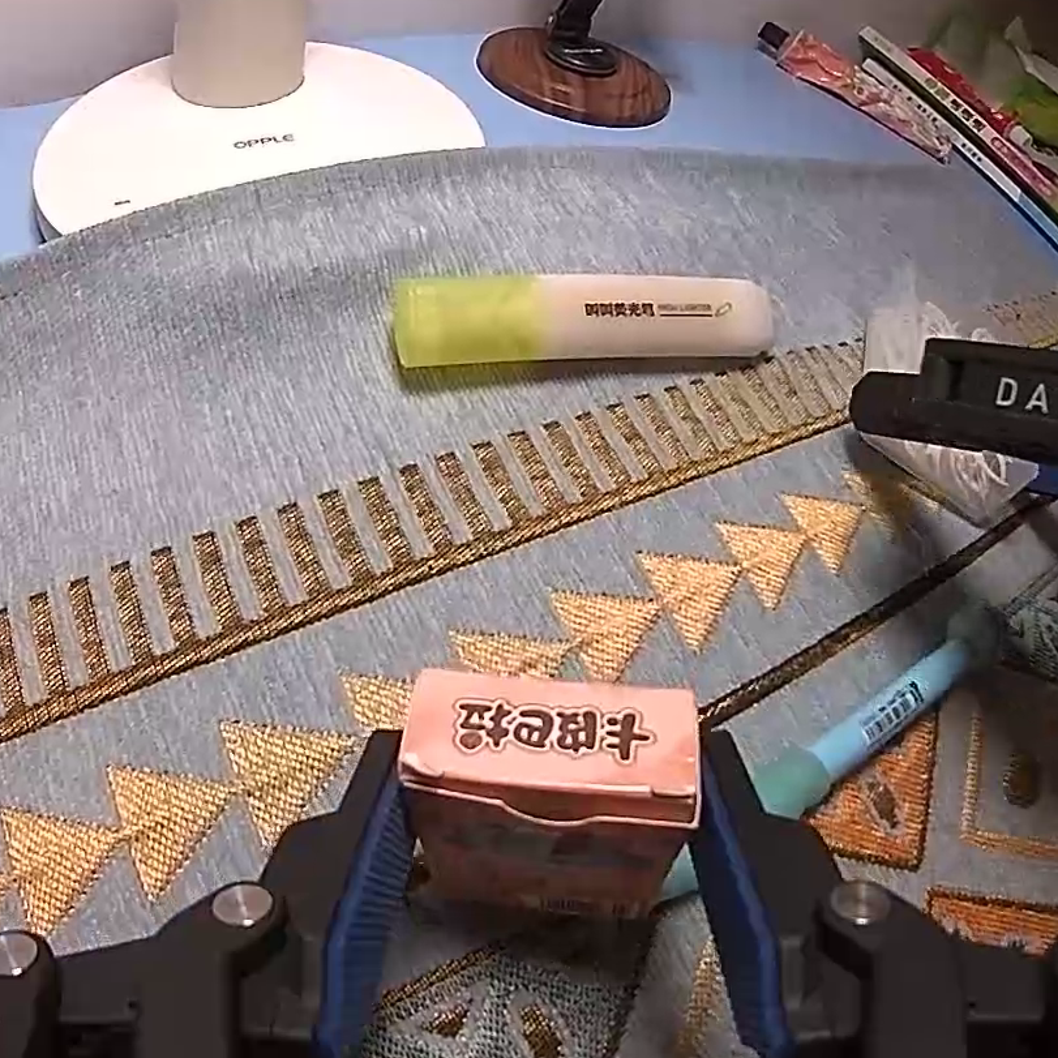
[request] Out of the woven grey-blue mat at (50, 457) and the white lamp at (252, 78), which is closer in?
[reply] woven grey-blue mat
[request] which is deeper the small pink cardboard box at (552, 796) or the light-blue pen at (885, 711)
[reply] light-blue pen
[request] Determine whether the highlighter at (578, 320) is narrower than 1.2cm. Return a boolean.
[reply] false
